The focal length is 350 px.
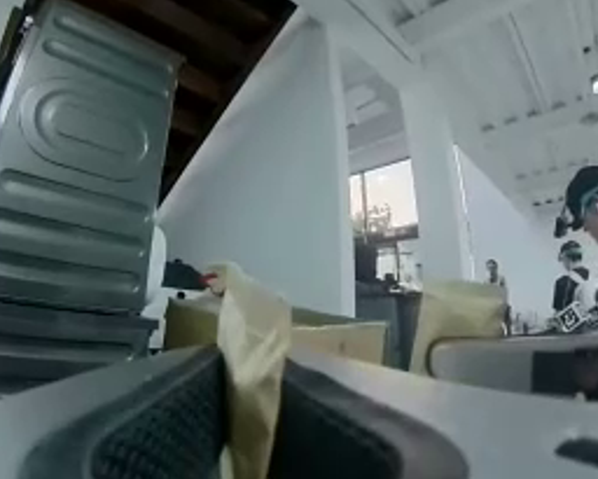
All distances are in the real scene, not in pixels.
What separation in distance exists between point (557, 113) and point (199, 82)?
3.30 meters

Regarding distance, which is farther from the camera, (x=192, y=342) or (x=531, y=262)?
(x=531, y=262)

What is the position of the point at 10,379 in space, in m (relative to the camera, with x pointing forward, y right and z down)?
(0.588, -0.592, 0.328)

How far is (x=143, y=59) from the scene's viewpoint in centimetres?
88.9

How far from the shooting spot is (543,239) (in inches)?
184.86

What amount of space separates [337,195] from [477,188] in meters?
3.51

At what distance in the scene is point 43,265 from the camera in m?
0.67

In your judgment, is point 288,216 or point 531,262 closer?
point 288,216

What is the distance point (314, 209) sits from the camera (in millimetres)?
1596

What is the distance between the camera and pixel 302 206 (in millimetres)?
1643

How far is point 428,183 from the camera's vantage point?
2168mm

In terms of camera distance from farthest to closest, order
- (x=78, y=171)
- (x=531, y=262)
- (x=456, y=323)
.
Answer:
1. (x=531, y=262)
2. (x=78, y=171)
3. (x=456, y=323)

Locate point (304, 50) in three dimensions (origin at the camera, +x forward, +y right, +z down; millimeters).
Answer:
(1805, 60, -1053)

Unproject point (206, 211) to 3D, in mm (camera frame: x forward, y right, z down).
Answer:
(2158, -578, -170)

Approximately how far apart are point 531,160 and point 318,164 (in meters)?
3.89

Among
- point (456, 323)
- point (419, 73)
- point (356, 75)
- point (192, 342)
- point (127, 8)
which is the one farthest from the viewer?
point (356, 75)

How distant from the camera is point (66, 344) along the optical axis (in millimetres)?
693

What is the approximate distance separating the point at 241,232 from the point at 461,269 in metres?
1.24

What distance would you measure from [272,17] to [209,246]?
1.38 m

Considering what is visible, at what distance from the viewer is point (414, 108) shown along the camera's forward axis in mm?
2270

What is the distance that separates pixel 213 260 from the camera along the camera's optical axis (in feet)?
6.60

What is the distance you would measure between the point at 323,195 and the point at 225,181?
30.09 inches

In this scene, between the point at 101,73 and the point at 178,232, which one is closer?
the point at 101,73
